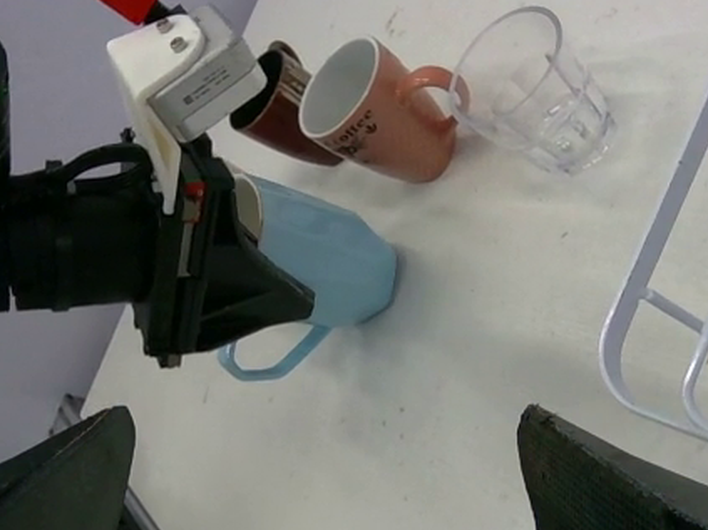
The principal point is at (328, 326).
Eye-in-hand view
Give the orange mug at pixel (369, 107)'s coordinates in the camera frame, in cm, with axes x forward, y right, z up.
37.1, 2.3, 12.3
